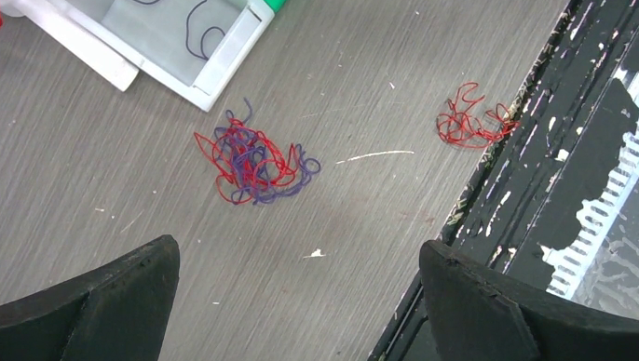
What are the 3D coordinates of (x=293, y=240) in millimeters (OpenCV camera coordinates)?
(-27, 63, 422)

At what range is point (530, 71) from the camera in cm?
41.4

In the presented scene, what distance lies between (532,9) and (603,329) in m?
0.44

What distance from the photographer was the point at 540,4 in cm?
41.5

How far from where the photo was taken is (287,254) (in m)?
0.42

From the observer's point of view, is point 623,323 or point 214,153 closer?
point 623,323

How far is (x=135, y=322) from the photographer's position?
10.8 centimetres

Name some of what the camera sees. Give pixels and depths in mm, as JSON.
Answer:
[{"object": "table", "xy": [296, 253], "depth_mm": 421}]

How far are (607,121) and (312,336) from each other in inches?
14.36

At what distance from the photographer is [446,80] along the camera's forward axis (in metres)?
0.42

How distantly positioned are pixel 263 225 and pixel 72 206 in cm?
21.9

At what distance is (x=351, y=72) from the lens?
42.4 centimetres

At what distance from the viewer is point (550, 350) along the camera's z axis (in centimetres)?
7.1

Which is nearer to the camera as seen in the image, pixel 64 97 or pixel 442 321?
pixel 442 321

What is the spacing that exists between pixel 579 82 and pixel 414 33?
170 mm

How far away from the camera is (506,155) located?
1.350 feet

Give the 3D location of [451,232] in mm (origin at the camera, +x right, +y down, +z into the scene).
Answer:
(134, 53, 414)

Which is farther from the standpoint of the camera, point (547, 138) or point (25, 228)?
point (25, 228)
